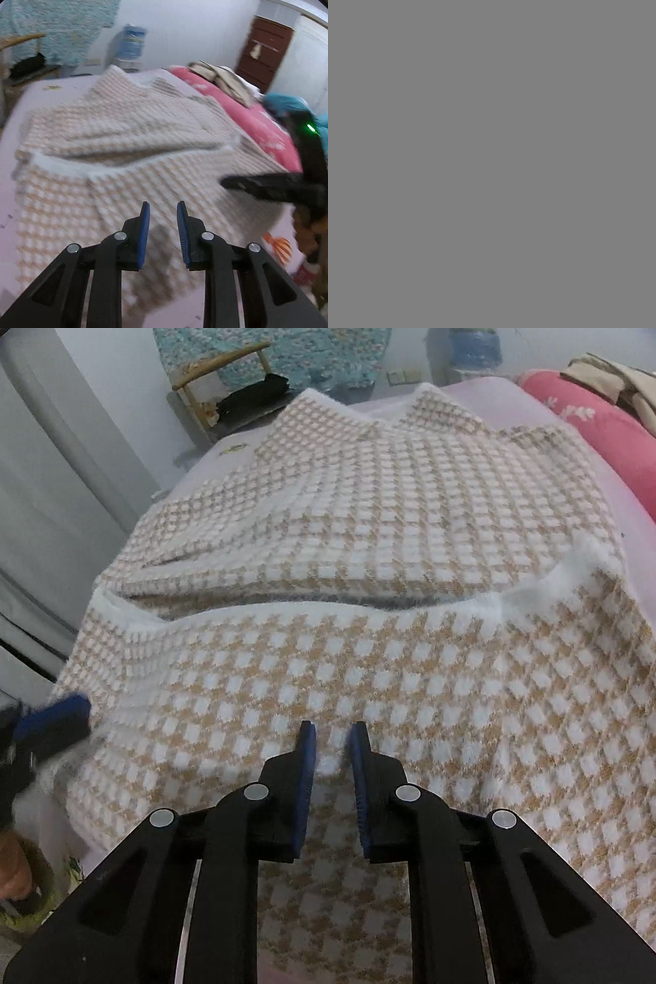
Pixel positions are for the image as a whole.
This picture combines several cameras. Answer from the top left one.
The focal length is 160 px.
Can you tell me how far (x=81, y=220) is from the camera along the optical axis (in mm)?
134

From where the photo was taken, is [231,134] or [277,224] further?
[231,134]

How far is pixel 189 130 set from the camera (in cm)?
26.7

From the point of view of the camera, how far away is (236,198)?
19.5 centimetres

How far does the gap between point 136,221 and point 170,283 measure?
8.0 cm

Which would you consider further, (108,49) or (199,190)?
(108,49)

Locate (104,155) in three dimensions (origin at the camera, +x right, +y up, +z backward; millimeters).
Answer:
(-76, 11, -188)

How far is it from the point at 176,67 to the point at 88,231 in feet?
2.486

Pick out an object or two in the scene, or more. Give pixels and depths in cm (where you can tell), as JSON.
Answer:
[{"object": "lilac bed sheet", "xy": [42, 93], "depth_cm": 30.2}, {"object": "wooden chair", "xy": [22, 41]}, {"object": "brown door", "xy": [264, 55], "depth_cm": 170.2}, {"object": "tan-and-white checked sweater", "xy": [123, 131], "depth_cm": 22.6}, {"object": "water bottle", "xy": [131, 42]}, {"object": "pink quilt", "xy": [249, 113], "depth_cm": 48.5}]

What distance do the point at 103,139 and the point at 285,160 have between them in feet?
1.488

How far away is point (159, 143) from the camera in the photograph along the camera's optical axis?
21.1 centimetres

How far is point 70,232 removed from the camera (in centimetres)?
12.2

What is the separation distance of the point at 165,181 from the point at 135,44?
64.38 inches

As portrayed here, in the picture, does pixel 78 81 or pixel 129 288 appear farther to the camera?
pixel 78 81

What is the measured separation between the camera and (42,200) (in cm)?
12.0

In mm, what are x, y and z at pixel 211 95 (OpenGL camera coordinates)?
(172, 251, -505)

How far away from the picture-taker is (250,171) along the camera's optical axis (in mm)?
264

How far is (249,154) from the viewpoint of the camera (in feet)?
0.950
